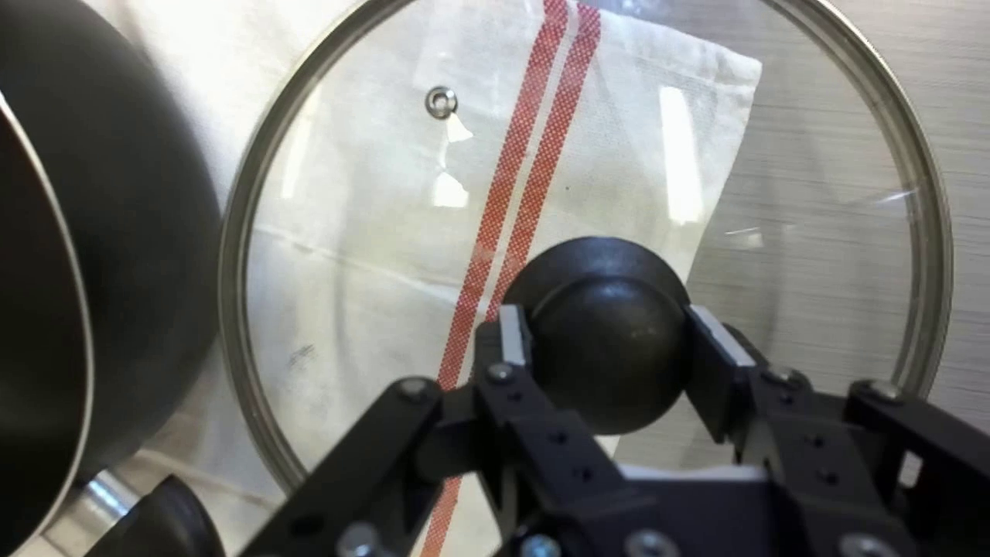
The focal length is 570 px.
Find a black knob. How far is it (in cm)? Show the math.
Position in the image: (599, 292)
Endpoints: (571, 240), (647, 424)
Size in the image = √((647 - 571)² + (424 - 240)²) = 199 px
Actual size ≈ 5.7 cm
Distance = focal length · actual size / size in the image = 570 · 5.7 / 199 = 16.3 cm
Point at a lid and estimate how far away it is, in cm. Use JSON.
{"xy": [486, 130], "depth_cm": 25.0}
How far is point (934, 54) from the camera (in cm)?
22.9
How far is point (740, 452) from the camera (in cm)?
13.0
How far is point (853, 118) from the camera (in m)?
0.237
